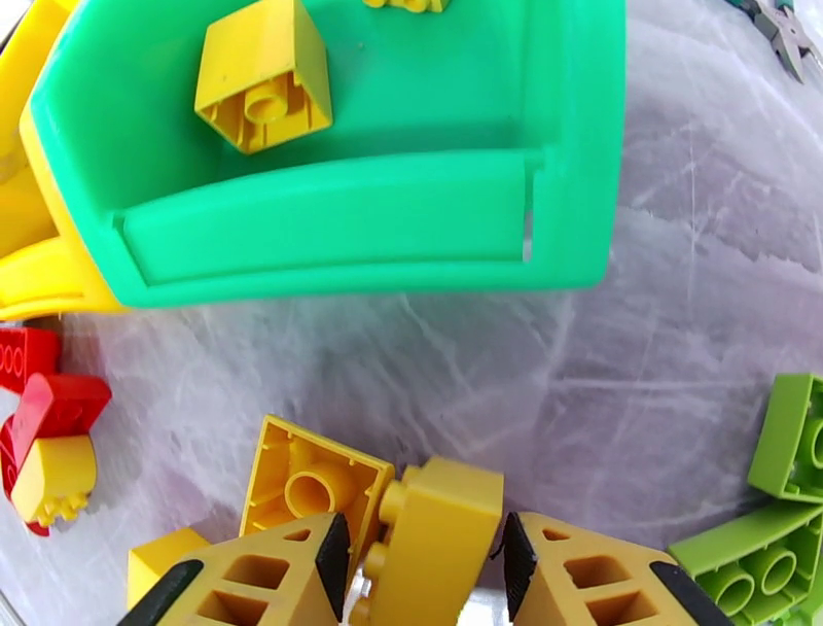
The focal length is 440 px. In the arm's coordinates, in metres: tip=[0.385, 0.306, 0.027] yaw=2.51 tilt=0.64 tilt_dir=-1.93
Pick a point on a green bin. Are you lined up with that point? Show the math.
Green bin: pixel (340, 233)
Spot straight below the gripper: (432, 531)
Offset right in the picture ~ -0.014 m
Offset up in the picture ~ 0.063 m
Picture right, in the arm's axes = (cos(yaw), sin(yaw)) = (cos(2.51), sin(2.51)) = (-0.807, 0.590)
Picture up, in the arm's axes = (-sin(yaw), cos(yaw)) = (-0.590, -0.807)
Move = offset right * picture right + offset up * picture up = -0.014 * (-0.807, 0.590) + 0.063 * (-0.590, -0.807) = (-0.026, -0.059) m
Target = tip + move = (0.385, 0.306) + (-0.026, -0.059) = (0.359, 0.247) m
Length of the move = sqrt((-0.026)**2 + (-0.059)**2) = 0.064 m
Lined up (within 0.02 m)? 0.064 >= 0.02, so no
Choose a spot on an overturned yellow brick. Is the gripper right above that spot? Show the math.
Overturned yellow brick: pixel (309, 489)
Spot straight below the gripper: (432, 531)
Offset right in the picture ~ -0.030 m
Offset up in the picture ~ 0.008 m
Picture right, in the arm's axes = (cos(yaw), sin(yaw)) = (cos(2.51), sin(2.51)) = (-0.807, 0.590)
Picture up, in the arm's axes = (-sin(yaw), cos(yaw)) = (-0.590, -0.807)
Move = offset right * picture right + offset up * picture up = -0.030 * (-0.807, 0.590) + 0.008 * (-0.590, -0.807) = (0.019, -0.024) m
Target = tip + move = (0.385, 0.306) + (0.019, -0.024) = (0.404, 0.282) m
Length of the move = sqrt(0.019**2 + (-0.024)**2) = 0.031 m
Lined up (within 0.02 m)? 0.031 >= 0.02, so no
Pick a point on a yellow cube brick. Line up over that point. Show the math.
Yellow cube brick: pixel (261, 71)
Spot straight below the gripper: (432, 531)
Offset right in the picture ~ -0.040 m
Offset up in the picture ~ 0.112 m
Picture right, in the arm's axes = (cos(yaw), sin(yaw)) = (cos(2.51), sin(2.51)) = (-0.807, 0.590)
Picture up, in the arm's axes = (-sin(yaw), cos(yaw)) = (-0.590, -0.807)
Move = offset right * picture right + offset up * picture up = -0.040 * (-0.807, 0.590) + 0.112 * (-0.590, -0.807) = (-0.034, -0.114) m
Target = tip + move = (0.385, 0.306) + (-0.034, -0.114) = (0.351, 0.192) m
Length of the move = sqrt((-0.034)**2 + (-0.114)**2) = 0.119 m
Already lined up (within 0.02 m)? 0.119 >= 0.02, so no
